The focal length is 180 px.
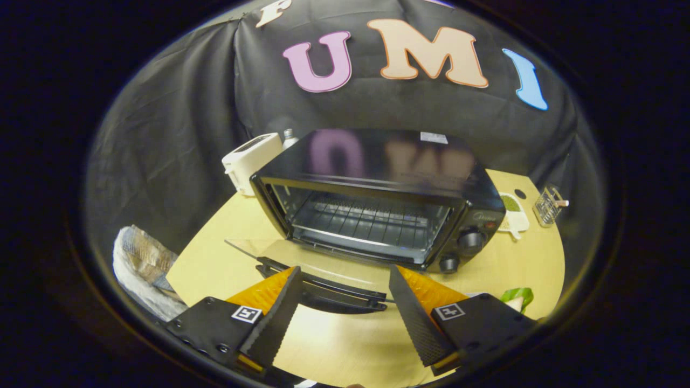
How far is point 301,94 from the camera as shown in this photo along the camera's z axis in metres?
0.584

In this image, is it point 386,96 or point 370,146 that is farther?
point 386,96

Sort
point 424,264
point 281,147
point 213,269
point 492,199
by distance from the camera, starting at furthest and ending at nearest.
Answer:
point 281,147, point 213,269, point 424,264, point 492,199

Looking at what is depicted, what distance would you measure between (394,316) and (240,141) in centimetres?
97.4

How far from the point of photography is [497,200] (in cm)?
14.3

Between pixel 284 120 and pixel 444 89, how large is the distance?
682mm

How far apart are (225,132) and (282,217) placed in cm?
69.9

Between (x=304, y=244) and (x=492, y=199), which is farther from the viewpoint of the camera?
(x=304, y=244)

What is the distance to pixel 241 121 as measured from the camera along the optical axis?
26.93 inches

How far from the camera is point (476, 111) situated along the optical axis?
0.405 meters

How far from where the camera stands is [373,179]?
196mm

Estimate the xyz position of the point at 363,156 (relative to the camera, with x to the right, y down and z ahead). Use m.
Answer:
(0.020, -0.074, 0.245)

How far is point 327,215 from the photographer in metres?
0.373

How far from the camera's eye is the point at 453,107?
43.9 centimetres

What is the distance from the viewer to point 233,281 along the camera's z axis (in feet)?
0.980

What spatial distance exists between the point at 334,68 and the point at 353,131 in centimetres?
41.2

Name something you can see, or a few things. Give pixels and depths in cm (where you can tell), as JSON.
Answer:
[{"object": "small bottle", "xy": [288, 137], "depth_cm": 46.0}, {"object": "clear wire-like holder", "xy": [549, 206]}, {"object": "wire rack", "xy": [366, 217]}, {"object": "white toaster", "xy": [249, 161], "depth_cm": 46.3}, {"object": "wooden table", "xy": [215, 264], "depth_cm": 33.3}, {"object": "black toaster oven", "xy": [387, 161], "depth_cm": 22.6}]

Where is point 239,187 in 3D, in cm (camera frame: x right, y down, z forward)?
(-35.9, -5.0, 50.0)
